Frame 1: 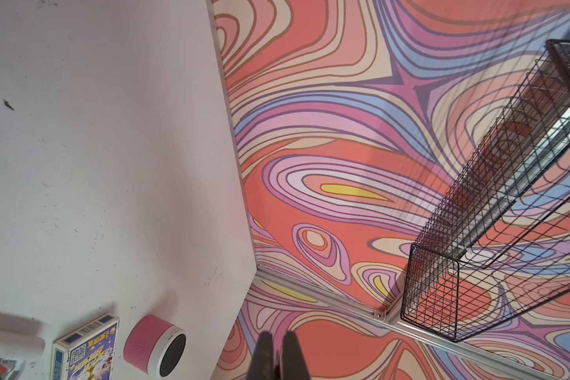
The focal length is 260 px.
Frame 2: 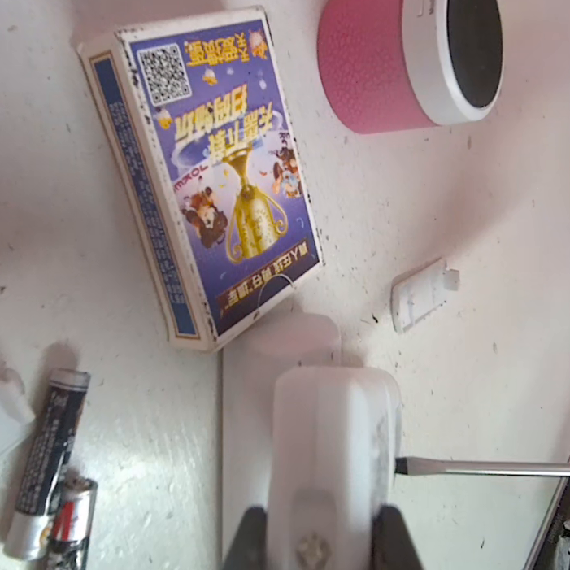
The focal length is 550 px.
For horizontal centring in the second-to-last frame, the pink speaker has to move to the right.
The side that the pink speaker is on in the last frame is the right.
